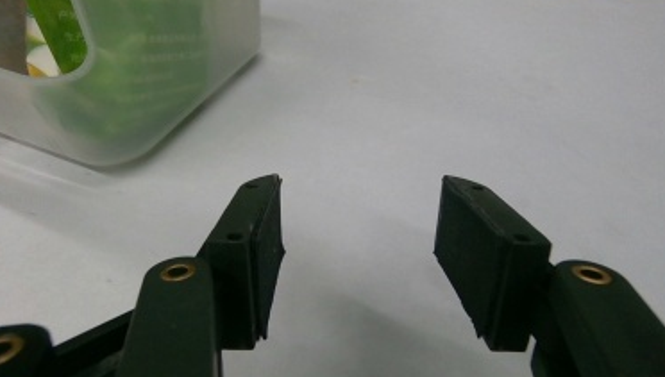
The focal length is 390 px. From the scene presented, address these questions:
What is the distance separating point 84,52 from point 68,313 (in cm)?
8.9

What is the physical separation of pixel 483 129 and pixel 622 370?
155 millimetres

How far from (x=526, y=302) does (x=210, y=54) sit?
0.174m

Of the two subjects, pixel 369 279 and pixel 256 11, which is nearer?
pixel 369 279

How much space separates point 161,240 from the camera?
14.5cm

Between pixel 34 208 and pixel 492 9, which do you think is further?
pixel 492 9

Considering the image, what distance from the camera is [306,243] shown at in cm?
14.3

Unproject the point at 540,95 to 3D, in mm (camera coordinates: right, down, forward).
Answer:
(111, -49, 208)

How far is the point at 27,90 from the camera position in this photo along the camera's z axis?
5.39 inches

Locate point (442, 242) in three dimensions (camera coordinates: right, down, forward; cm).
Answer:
(2.8, 1.4, 9.8)

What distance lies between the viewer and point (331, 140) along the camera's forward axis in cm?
18.4

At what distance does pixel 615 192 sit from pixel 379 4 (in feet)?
0.677

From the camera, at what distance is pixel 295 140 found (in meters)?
0.184

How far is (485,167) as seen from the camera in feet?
0.561

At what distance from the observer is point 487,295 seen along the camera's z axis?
0.076 metres

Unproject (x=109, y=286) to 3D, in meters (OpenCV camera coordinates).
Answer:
(-0.077, 0.034, 0.131)

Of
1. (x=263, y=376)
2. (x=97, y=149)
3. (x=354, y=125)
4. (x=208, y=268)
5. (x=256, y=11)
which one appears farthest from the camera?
(x=256, y=11)

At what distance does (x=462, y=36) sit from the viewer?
25.5cm

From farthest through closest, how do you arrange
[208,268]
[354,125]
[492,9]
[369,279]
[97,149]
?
[492,9] > [354,125] > [97,149] > [369,279] > [208,268]

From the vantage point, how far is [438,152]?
0.583ft

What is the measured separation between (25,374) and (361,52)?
0.745 feet

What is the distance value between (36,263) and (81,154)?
0.154 feet

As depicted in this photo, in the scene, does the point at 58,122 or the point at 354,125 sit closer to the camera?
the point at 58,122
